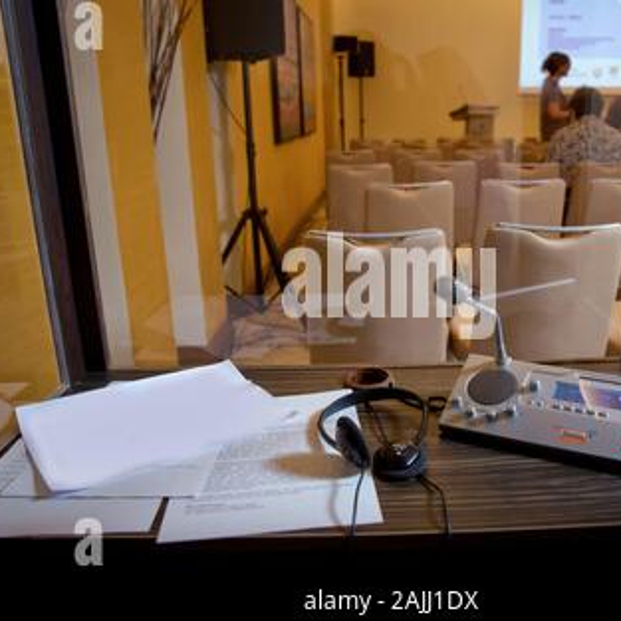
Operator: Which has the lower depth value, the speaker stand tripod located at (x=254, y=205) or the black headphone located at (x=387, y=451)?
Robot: The black headphone is in front.
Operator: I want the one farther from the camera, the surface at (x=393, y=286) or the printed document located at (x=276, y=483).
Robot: The more distant is the surface at (x=393, y=286).
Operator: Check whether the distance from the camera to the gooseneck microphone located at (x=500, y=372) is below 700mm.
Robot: No.
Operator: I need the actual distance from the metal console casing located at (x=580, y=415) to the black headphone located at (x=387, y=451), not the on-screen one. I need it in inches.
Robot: About 8.6in apart.
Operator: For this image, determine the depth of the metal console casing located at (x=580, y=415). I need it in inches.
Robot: It's 36.9in away.
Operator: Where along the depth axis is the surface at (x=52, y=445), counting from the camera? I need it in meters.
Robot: Its depth is about 0.940m.
